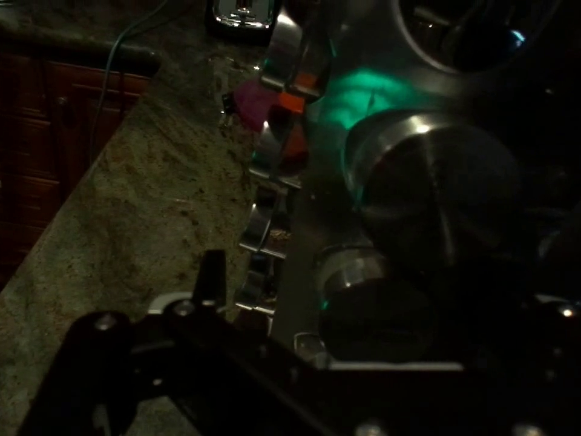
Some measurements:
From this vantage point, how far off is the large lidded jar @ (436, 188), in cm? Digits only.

12.4

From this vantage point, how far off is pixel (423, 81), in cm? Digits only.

13.2

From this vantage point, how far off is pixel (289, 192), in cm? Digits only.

26.6

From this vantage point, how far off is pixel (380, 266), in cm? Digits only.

15.3

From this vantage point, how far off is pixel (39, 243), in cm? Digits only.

40.3

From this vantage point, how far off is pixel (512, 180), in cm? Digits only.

12.3

